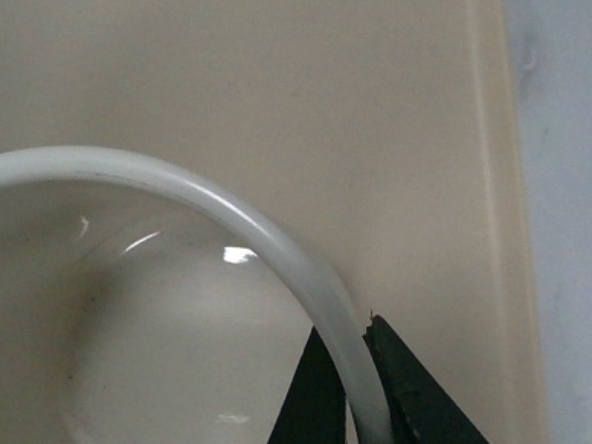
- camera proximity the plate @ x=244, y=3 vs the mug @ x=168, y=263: The mug.
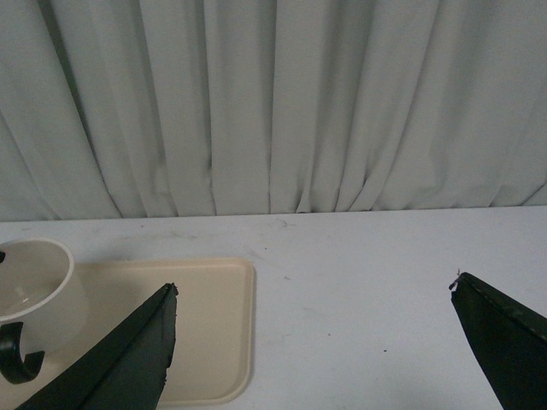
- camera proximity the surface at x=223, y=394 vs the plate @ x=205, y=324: The surface at x=223, y=394.
